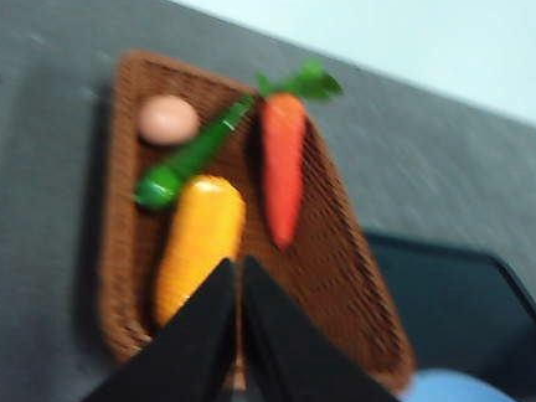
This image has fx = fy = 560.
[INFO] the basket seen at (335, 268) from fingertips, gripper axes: 0.071m to the right, 0.167m down and 0.253m forward
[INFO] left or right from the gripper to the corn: left
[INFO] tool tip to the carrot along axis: 0.337m
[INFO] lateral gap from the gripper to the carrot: 0.036m to the right
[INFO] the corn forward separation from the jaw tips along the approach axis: 0.205m
